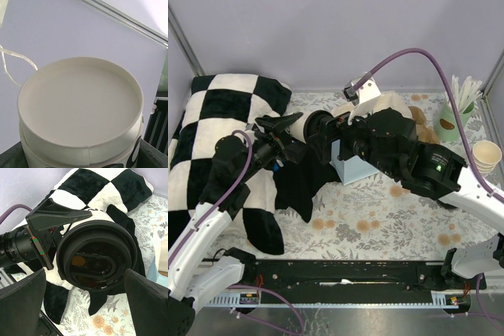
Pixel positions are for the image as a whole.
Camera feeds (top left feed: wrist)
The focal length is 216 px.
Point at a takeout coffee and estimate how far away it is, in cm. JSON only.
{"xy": [80, 137], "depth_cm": 8.9}
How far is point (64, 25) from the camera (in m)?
0.859
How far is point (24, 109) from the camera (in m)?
0.099
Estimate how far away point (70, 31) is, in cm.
87.0
